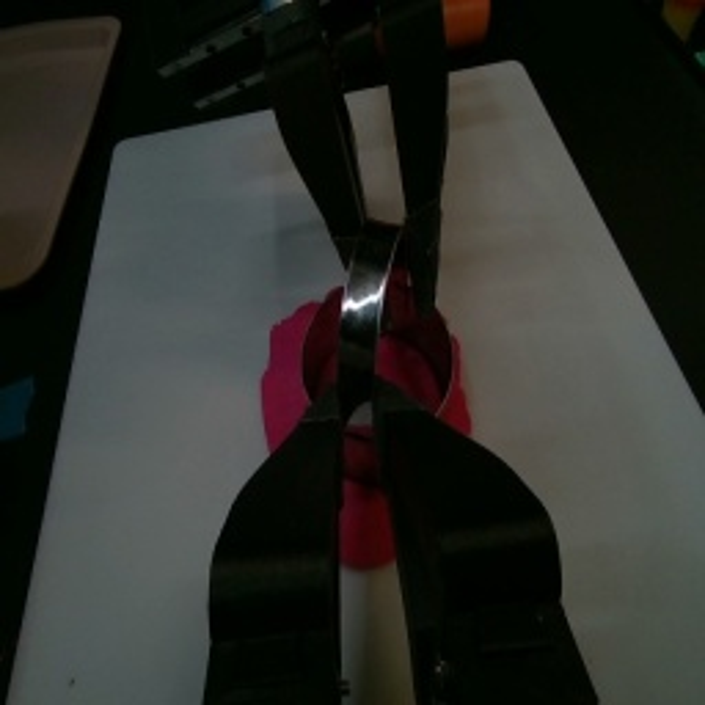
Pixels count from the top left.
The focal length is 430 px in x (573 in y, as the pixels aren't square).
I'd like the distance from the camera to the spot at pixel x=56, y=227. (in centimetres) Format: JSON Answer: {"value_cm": 20.5}
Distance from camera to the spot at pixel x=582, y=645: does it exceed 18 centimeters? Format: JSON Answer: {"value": false}
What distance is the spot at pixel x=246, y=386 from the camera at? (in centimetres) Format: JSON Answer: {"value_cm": 17.3}
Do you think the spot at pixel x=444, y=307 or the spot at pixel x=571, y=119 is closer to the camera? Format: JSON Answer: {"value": "spot at pixel x=444, y=307"}
